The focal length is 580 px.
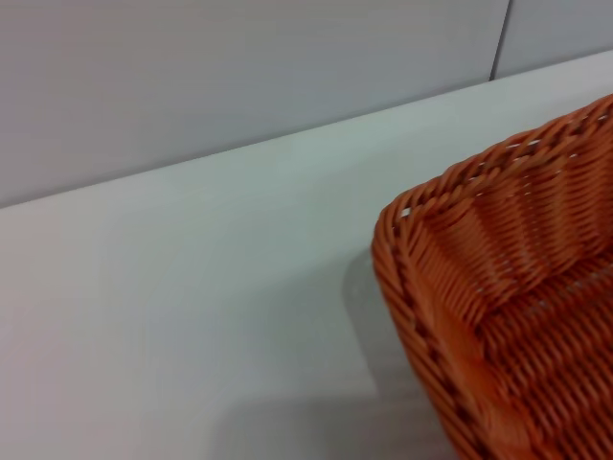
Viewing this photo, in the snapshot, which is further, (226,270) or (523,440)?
(226,270)

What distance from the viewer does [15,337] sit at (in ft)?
1.148

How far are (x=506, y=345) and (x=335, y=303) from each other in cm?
9.7

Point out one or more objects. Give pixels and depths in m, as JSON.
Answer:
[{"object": "orange basket", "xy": [499, 287], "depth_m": 0.321}, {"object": "desk", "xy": [192, 315], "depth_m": 0.352}]

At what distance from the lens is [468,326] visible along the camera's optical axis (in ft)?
1.034

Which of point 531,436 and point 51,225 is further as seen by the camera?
point 51,225

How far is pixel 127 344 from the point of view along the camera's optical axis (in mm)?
343

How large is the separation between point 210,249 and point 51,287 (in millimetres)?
102

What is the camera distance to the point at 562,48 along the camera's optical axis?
0.471 m

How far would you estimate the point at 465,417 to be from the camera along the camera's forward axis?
0.699 ft

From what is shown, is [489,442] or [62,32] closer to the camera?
[489,442]

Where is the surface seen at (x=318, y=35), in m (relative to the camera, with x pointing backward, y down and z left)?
(-0.407, -0.137, -0.013)

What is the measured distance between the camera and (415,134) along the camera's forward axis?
0.432 metres

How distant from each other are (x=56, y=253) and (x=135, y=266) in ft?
0.190

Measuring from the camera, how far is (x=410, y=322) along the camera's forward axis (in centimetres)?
23.4

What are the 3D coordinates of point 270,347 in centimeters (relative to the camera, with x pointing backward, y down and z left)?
(-33.5, 6.6, 1.7)

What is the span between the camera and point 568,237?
319mm

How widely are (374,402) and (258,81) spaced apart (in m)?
0.235
